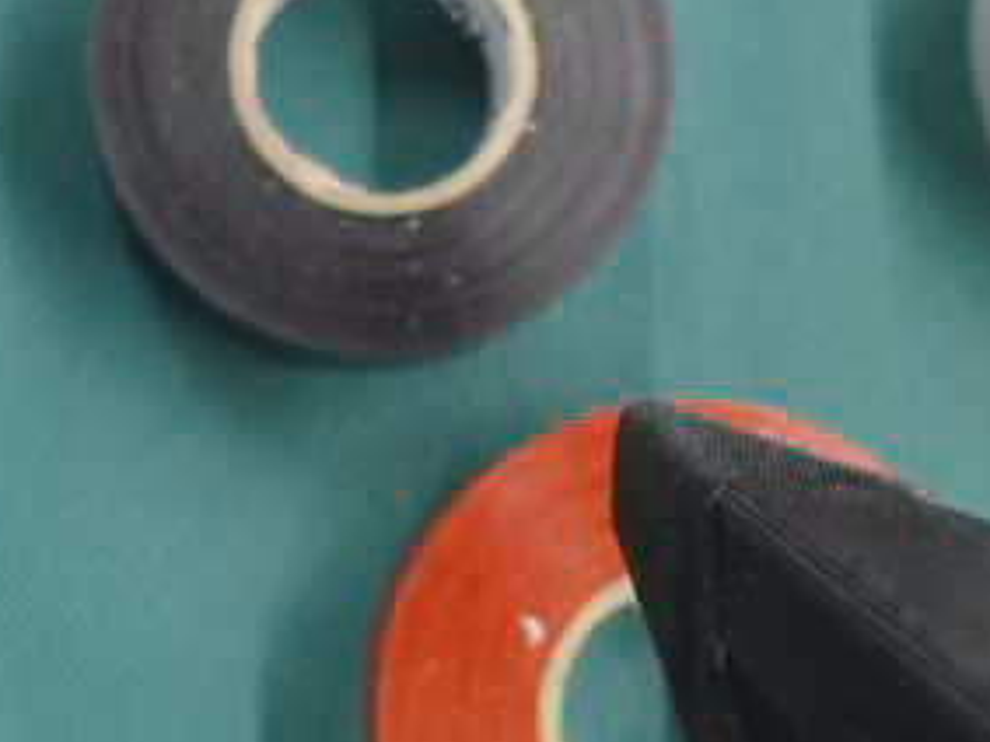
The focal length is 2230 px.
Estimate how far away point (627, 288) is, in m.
0.28
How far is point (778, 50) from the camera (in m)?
0.29
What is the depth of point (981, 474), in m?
0.28
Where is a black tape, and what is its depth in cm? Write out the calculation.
Pixel: (341, 281)
Endpoints: (89, 70), (666, 70)
Size in the image = 666 − 89 = 577 px
Actual size ≈ 6.8 cm
Distance from the camera = focal length × actual size ÷ size in the image = 2230 × 6.8 ÷ 577 = 26.3 cm
